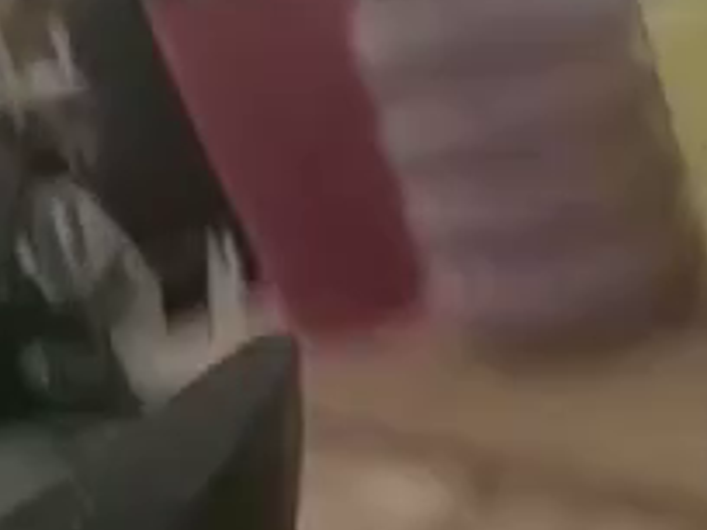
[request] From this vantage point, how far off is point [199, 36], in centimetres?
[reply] 37.1 cm
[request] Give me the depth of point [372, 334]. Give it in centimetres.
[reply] 39.3 cm
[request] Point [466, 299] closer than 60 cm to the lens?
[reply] yep
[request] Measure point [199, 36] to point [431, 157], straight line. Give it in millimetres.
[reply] 107 mm
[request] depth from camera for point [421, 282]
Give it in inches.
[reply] 15.4 in
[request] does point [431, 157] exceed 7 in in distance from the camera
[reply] yep
